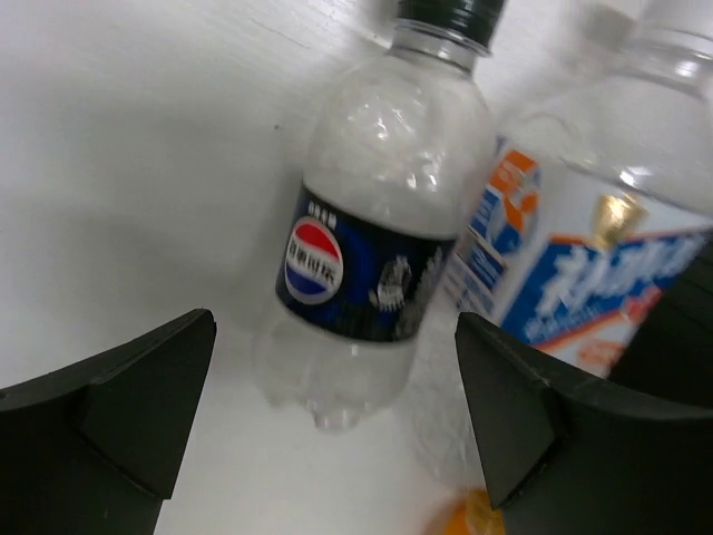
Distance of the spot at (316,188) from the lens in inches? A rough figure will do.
5
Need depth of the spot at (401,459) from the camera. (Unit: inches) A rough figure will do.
11
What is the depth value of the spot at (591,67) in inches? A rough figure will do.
7
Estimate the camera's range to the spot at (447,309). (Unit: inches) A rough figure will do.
7
